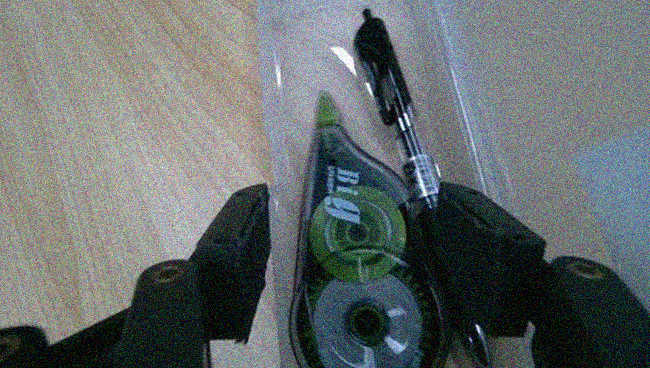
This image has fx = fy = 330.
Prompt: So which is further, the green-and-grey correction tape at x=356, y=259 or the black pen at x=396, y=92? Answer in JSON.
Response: {"result": "black pen"}

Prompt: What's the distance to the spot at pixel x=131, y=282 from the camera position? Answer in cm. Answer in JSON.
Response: {"result_cm": 12.8}

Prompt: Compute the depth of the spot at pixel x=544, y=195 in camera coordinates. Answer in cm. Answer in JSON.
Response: {"result_cm": 12.3}

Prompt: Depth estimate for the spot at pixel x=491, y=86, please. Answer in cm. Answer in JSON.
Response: {"result_cm": 13.9}

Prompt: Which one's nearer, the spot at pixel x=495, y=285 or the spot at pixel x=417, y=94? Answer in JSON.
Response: {"result": "spot at pixel x=495, y=285"}

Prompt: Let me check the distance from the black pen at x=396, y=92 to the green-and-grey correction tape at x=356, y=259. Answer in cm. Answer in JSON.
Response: {"result_cm": 6.7}

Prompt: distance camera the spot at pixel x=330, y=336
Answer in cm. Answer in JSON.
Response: {"result_cm": 8.2}

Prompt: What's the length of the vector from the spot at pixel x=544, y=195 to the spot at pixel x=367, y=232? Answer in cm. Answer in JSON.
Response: {"result_cm": 8.0}

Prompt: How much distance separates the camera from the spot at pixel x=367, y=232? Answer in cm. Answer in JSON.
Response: {"result_cm": 8.8}

